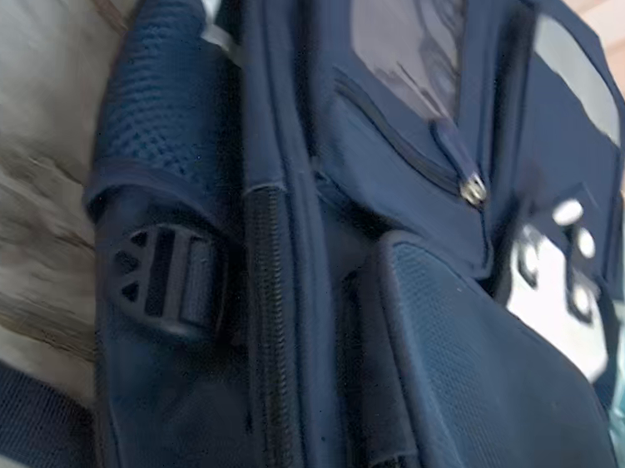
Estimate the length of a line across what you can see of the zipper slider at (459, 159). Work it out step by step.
Actual span ≈ 4.4 cm
Endpoints: (440, 117), (480, 206)
Apparent span = sqrt((480 - 440)^2 + (206 - 117)^2) = 98 px
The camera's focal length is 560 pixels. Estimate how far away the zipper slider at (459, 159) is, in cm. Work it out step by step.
Distance from the camera = focal length * actual span / apparent span = 560 * 4.4 / 98 = 25.1 cm
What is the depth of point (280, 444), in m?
0.15
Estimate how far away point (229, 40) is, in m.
0.20
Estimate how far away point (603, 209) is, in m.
0.34
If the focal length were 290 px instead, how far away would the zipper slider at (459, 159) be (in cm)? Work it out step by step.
Distance from the camera = focal length * actual span / apparent span = 290 * 4.4 / 98 = 13.0 cm
